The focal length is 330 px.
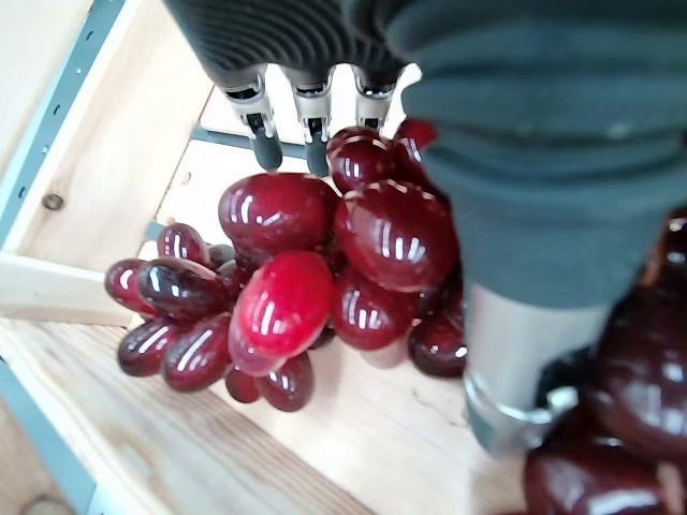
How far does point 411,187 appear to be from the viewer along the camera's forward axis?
92 mm

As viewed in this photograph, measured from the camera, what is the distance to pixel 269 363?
0.09 m

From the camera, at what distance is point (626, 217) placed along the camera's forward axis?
0.05 metres

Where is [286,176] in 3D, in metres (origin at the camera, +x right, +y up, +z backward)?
(-0.021, 0.032, -0.108)

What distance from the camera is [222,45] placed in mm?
76

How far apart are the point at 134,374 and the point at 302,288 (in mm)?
87

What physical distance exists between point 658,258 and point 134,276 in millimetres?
161

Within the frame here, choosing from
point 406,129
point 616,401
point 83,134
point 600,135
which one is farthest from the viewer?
point 83,134

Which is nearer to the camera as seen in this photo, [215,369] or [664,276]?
[664,276]

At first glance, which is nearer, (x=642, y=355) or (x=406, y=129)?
(x=642, y=355)

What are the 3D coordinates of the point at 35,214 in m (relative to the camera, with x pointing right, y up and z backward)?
(-0.179, 0.036, -0.192)

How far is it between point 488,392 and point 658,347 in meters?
0.03

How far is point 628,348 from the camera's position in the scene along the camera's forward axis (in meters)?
0.07

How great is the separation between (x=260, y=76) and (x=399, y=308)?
80mm

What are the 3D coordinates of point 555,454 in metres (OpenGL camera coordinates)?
(0.048, -0.042, -0.079)

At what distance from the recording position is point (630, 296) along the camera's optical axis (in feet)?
0.24

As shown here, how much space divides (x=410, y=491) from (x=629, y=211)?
0.13m

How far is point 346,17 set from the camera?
0.06m

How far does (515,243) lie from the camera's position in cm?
5.9

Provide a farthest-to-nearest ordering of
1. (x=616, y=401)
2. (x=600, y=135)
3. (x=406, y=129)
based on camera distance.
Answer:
(x=406, y=129) > (x=616, y=401) > (x=600, y=135)

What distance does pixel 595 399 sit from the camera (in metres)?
0.07

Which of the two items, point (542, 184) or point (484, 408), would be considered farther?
point (484, 408)

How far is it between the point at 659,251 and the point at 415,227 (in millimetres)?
51
